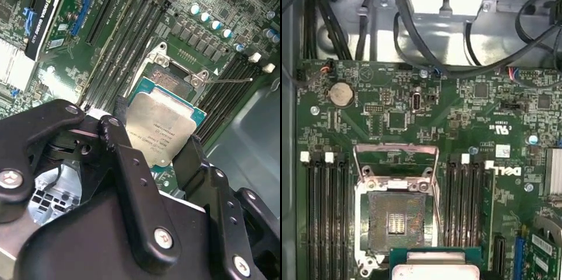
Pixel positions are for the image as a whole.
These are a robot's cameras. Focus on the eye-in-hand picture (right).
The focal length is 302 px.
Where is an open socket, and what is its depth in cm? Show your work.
Location: (397, 221)
Endpoints: (355, 210), (438, 209)
Size in pixels = sqrt((438 - 355)^2 + (210 - 209)^2) = 83 px
True size: about 7.6 cm
Depth = focal length * true size / size in pixels = 302 * 7.6 / 83 = 27.7 cm
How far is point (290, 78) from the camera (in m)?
0.24
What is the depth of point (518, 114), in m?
0.28
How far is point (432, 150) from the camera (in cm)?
26.7
